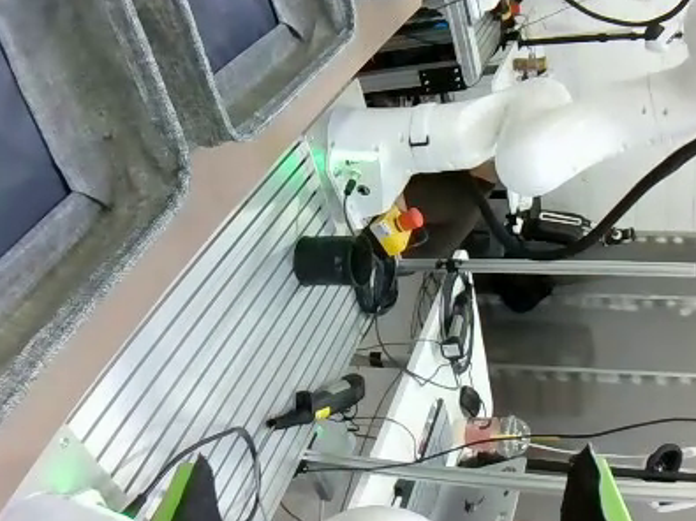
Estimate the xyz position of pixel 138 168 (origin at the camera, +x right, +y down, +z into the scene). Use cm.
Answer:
(-14.6, -6.6, 42.9)

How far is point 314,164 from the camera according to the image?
101.9 centimetres

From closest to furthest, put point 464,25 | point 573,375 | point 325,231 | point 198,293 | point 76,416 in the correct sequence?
point 76,416
point 198,293
point 325,231
point 464,25
point 573,375

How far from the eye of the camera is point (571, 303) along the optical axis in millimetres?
3556

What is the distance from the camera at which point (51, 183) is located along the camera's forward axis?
403 mm

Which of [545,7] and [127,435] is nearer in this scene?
[127,435]

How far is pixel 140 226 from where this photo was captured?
1.308 feet

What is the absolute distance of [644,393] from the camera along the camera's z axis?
2972 mm

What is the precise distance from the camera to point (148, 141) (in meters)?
0.415

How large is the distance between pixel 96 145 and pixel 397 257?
0.830 metres

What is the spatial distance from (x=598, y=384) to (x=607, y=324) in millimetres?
425

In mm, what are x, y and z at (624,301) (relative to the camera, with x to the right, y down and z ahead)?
(1599, 222, 3463)

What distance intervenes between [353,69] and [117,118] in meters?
0.473

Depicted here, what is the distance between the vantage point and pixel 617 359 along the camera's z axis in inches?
125.04

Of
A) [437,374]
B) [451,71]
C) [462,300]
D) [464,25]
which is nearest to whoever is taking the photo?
[437,374]

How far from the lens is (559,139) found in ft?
2.870

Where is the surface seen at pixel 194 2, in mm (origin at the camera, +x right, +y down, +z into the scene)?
(-136, -232, 531)

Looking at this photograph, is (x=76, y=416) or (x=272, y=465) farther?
(x=272, y=465)

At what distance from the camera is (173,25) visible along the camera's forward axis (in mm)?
424

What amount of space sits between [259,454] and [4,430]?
54.8 centimetres

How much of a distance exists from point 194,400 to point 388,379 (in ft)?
1.561

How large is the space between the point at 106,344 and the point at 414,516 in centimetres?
25.9
